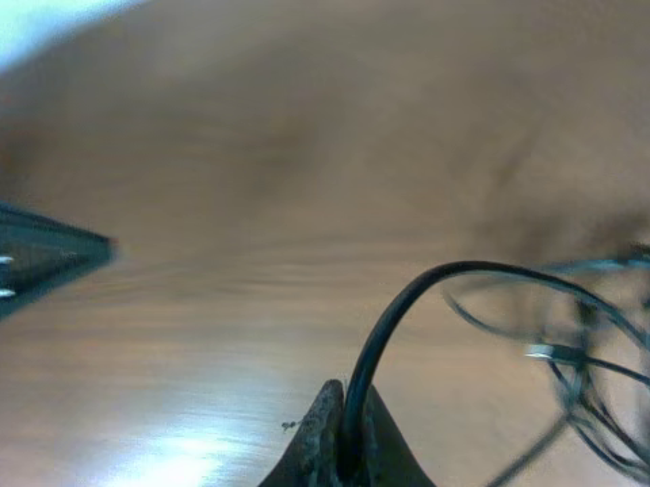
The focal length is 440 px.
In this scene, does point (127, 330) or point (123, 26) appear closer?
point (127, 330)

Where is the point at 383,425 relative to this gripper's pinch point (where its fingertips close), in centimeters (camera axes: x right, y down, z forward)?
(0.3, -0.5, -2.4)

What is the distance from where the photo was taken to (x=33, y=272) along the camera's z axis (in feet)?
0.850

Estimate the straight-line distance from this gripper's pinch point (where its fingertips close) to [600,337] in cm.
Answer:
29.9

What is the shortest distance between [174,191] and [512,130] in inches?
16.70

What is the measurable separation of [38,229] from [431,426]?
1.068 feet

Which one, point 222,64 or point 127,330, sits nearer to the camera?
point 222,64

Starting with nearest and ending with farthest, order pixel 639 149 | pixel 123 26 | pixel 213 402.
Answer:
pixel 639 149, pixel 213 402, pixel 123 26

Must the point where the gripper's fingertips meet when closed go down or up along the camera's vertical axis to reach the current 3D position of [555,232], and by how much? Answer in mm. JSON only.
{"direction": "up", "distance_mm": 44}

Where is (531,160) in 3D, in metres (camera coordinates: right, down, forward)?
(0.172, -0.069, 0.354)

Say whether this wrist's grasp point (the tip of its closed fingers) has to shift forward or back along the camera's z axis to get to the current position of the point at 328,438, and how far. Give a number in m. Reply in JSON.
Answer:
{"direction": "back", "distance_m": 0.024}

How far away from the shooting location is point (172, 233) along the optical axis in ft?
1.913

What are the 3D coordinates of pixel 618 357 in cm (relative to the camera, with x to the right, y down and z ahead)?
(21.5, 8.4, 30.7)

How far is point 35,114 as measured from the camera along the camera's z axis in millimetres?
818

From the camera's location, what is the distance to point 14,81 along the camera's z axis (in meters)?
0.876

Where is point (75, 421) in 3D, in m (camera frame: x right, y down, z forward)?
(-0.357, 0.255, 0.651)

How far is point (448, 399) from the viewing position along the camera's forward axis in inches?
14.57

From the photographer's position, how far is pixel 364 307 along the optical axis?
422mm

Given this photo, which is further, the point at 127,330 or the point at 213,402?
the point at 127,330

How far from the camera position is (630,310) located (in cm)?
30.5

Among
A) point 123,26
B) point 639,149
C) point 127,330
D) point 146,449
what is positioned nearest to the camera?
point 639,149

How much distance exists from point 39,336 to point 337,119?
60.4cm

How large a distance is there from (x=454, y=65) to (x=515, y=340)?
0.828 ft

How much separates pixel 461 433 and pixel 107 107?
0.672 meters

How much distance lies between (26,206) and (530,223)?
0.823m

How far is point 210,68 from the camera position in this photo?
0.581 meters

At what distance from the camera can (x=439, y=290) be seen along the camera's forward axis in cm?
38.5
